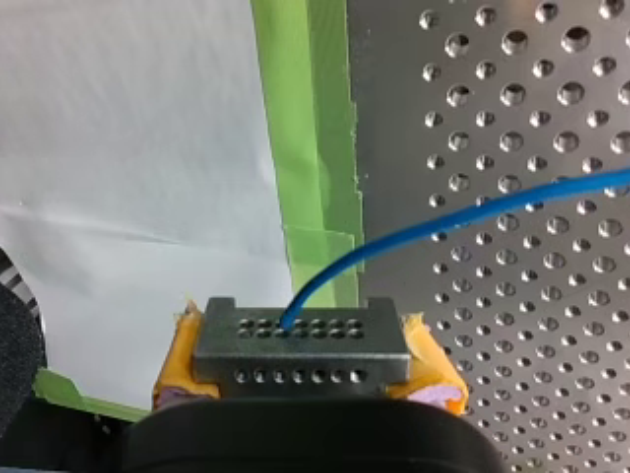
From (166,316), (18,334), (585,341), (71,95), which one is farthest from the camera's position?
(18,334)

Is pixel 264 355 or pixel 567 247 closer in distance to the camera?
pixel 264 355

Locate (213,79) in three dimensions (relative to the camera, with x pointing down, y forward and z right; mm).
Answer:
(-73, 276, -47)

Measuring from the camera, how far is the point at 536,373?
32.4 cm

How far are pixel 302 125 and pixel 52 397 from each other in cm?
42.2

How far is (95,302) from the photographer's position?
44.7 cm

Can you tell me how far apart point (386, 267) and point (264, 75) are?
11.5 centimetres

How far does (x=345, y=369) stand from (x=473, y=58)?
161 millimetres

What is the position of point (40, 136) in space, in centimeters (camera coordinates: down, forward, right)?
(-6.0, 35.7, -16.7)

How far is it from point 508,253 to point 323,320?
187mm

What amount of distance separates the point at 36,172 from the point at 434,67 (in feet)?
0.89

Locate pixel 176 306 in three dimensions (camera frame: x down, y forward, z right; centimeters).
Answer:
(4.8, 40.3, -9.5)

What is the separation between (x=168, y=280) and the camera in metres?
0.39

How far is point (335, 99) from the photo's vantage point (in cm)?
25.9

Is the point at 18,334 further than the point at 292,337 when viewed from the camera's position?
Yes

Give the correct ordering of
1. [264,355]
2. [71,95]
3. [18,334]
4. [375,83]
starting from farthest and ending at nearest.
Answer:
[18,334] > [71,95] > [375,83] > [264,355]

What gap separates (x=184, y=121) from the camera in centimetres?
29.9

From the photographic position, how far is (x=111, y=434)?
0.93 m

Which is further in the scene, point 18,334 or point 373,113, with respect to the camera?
point 18,334

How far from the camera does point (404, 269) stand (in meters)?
0.31

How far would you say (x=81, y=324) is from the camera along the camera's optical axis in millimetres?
474

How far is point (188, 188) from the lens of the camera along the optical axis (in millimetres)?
329

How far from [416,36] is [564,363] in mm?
189
